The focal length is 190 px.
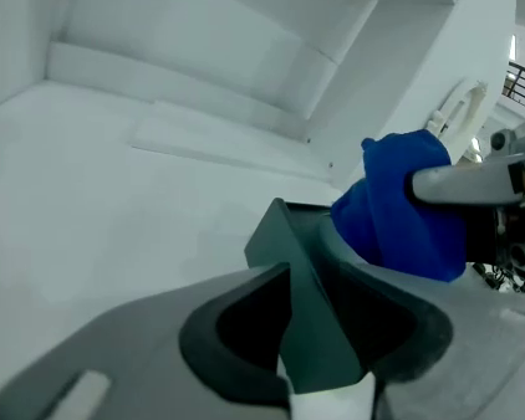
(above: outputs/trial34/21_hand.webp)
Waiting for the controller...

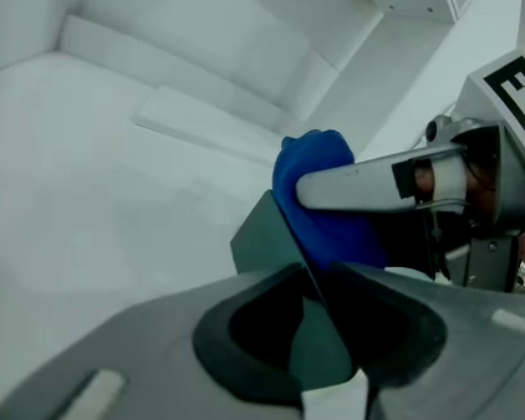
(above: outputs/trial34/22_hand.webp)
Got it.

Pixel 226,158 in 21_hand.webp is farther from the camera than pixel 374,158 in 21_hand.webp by 19 centimeters.
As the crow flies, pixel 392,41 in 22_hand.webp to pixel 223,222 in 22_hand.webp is 56 centimeters.
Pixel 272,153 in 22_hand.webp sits 39 centimeters from the camera.
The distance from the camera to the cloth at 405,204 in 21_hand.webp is 10 centimeters.
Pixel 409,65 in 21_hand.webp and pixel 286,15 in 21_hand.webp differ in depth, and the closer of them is pixel 409,65 in 21_hand.webp.
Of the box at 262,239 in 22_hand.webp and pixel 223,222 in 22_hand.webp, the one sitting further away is pixel 223,222 in 22_hand.webp.
